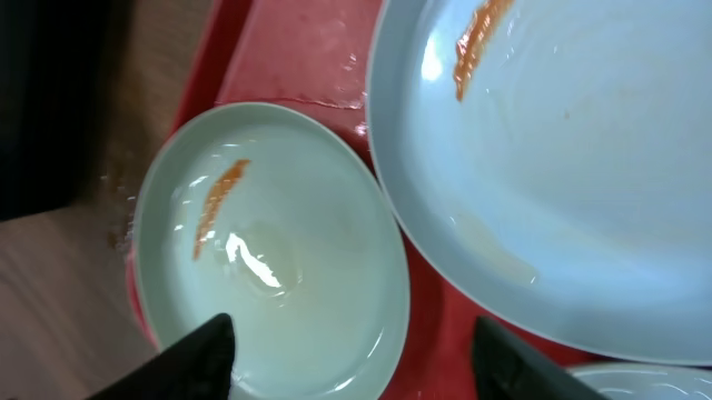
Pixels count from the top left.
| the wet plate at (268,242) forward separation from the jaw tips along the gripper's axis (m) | 0.114 |
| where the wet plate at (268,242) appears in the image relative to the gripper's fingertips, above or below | above |
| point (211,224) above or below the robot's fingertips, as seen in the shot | above |
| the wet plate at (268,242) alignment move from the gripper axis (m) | 0.051 left / 0.043 down |
